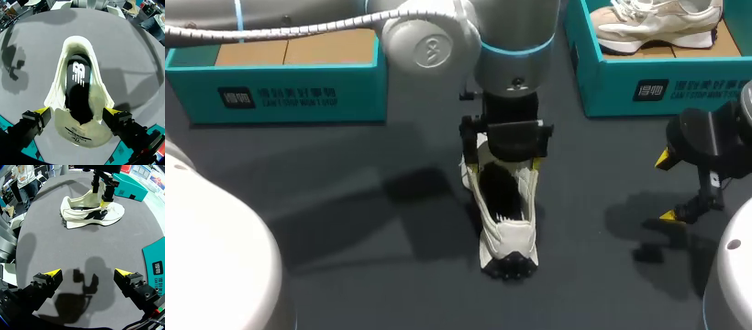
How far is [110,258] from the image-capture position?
25.2cm

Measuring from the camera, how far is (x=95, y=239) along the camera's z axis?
0.28m

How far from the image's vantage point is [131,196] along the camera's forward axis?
35.9 cm

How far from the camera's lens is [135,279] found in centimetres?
5.8

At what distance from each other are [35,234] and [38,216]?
11.0 cm

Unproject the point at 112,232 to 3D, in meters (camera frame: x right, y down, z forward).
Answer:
(0.125, -0.064, 0.285)

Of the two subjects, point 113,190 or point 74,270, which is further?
point 74,270

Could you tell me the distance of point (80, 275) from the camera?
234 millimetres

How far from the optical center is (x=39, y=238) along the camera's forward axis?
0.28 meters

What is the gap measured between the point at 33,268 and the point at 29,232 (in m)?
0.18

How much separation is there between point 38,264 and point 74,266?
14.4cm

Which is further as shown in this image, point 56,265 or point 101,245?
point 101,245

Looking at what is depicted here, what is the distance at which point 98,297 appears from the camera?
208 millimetres

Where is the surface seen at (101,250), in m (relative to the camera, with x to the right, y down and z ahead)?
(0.070, 0.012, 0.261)

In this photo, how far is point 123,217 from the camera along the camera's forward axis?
313mm

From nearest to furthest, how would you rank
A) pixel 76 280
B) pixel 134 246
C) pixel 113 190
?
1. pixel 113 190
2. pixel 76 280
3. pixel 134 246

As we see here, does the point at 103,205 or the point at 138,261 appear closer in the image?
the point at 103,205

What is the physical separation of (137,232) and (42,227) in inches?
18.23

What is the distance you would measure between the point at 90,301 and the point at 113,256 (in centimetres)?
18.9

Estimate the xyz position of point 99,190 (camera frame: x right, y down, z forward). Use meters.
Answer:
(0.055, -0.203, 0.195)

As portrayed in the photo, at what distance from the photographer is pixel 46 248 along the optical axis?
0.27m

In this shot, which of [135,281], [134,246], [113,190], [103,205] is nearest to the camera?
[135,281]

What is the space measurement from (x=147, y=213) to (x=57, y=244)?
634 millimetres
